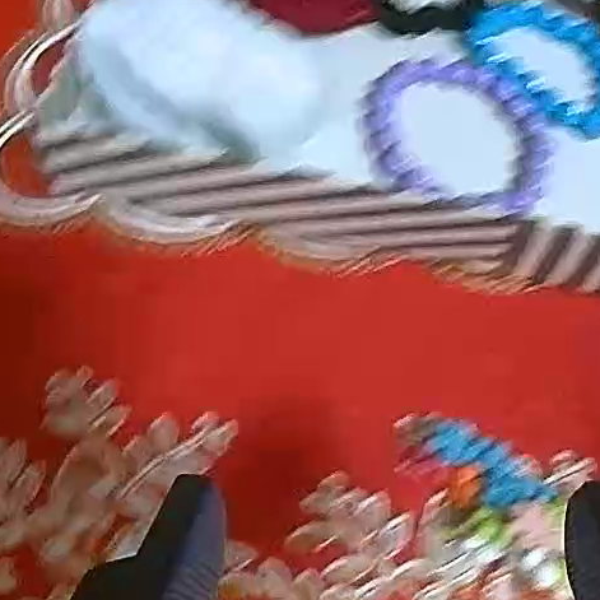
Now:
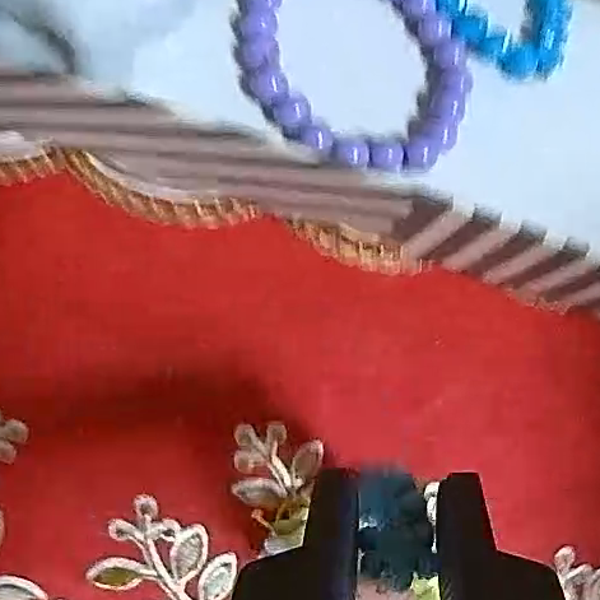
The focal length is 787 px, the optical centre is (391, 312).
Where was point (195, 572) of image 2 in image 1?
[375, 532]
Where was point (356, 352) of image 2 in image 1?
[488, 355]
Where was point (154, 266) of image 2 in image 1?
[325, 305]
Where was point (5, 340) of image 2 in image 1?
[213, 366]
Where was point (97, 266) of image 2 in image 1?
[281, 308]
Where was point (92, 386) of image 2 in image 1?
[284, 395]
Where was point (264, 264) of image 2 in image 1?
[409, 296]
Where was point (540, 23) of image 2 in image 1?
out of view
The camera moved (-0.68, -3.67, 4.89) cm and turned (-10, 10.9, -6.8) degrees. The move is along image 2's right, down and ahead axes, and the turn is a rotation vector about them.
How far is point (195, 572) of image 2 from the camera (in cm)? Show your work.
Same point in image 1: (375, 532)
Lens distortion: too large to triangulate
Depth ~ 15.9 cm
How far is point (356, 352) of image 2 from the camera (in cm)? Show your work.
Same point in image 1: (488, 355)
Lens distortion: small
With the camera's turn undone = (488, 355) rotated by (10, -10.9, 6.8) degrees = (340, 219)
Parallax in y = 219 - 352 = -133 px
Pixels from centre = 219 - 312 = -93 px
Depth = (focal length * move down - pixels from centre * move ahead) / parallax = (787 * (-3.67) - (-93) * 4.89) / (-133) = (-2888.29 - (-454.77)) / (-133) = -2433.52 / (-133) = 18.3 cm
